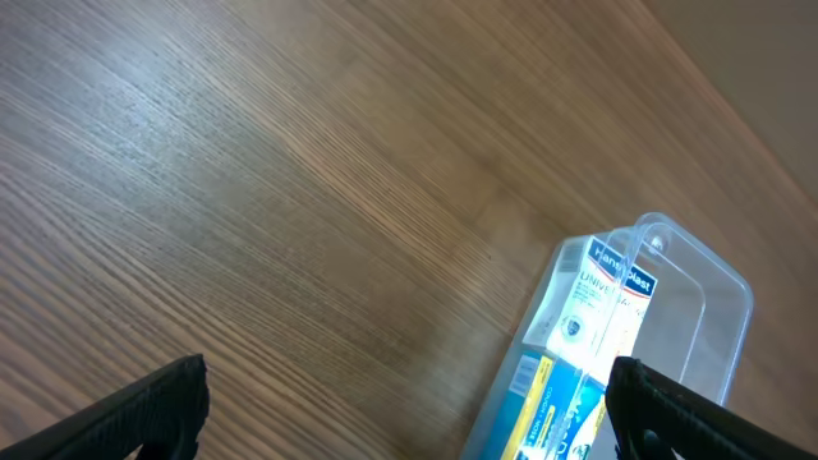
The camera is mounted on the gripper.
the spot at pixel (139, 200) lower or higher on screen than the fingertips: higher
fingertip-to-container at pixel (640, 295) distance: 32.8 centimetres
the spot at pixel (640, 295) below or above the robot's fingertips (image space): above
